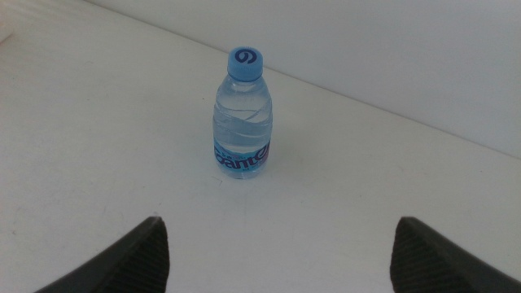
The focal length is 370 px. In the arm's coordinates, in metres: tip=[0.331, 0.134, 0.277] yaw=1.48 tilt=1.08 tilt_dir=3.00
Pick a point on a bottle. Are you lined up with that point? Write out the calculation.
Bottle: pixel (242, 115)
Going straight down, the gripper lands: below the picture
Offset right in the picture: about -0.010 m
Offset up in the picture: about 0.210 m
Picture right, in the arm's axes = (cos(yaw), sin(yaw)) = (cos(1.48), sin(1.48)) = (0.091, 0.996)
Picture up, in the arm's axes = (-sin(yaw), cos(yaw)) = (-0.996, 0.091)
Move = offset right * picture right + offset up * picture up = -0.010 * (0.091, 0.996) + 0.210 * (-0.996, 0.091) = (-0.210, 0.009) m
New position = tip + move = (0.331, 0.134) + (-0.210, 0.009) = (0.121, 0.143) m
Length of the move = sqrt((-0.210)^2 + 0.009^2) = 0.210 m
Lined up (within 0.02 m)? 0.210 >= 0.02, so no
